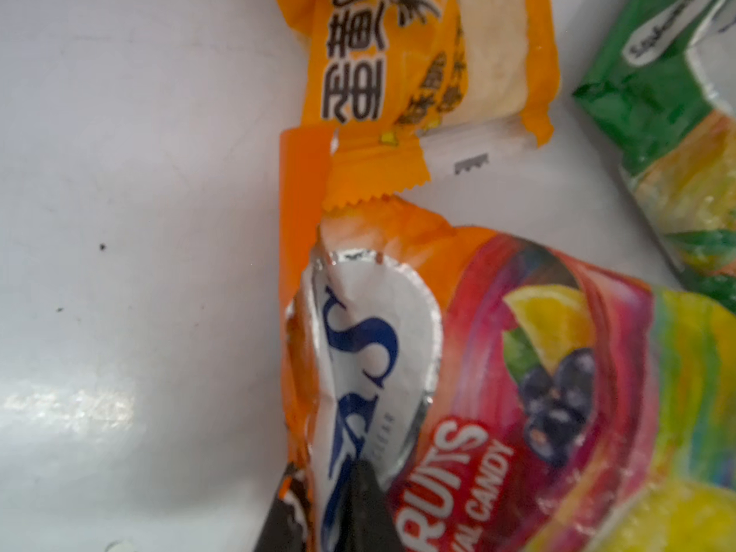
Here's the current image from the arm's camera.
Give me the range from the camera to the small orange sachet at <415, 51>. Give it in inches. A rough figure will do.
approximately 3 inches
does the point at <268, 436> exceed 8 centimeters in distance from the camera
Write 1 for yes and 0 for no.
1
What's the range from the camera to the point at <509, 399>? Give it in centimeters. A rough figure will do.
approximately 9 centimeters
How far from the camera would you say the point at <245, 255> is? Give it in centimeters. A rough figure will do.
approximately 9 centimeters
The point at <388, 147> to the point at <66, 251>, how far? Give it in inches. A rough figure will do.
approximately 3 inches
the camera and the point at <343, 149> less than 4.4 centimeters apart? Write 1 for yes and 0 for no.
0
